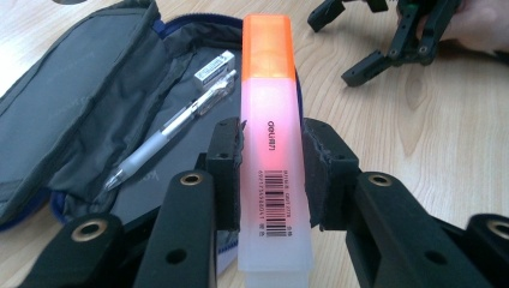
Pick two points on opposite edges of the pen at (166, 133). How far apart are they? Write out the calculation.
Physical size ≈ 13.9 cm
Opposite edges: (105, 185), (234, 76)
Size in the image = √((234 − 105)² + (185 − 76)²) = 169 px
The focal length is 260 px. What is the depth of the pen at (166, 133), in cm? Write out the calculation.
Depth = focal length × physical size ÷ size in the image = 260 × 13.9 ÷ 169 = 21.4 cm
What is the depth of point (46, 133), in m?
0.175
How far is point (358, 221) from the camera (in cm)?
7.7
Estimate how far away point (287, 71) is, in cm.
13.0
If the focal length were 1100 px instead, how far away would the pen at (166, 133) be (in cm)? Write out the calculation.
Depth = focal length × physical size ÷ size in the image = 1100 × 13.9 ÷ 169 = 90.5 cm
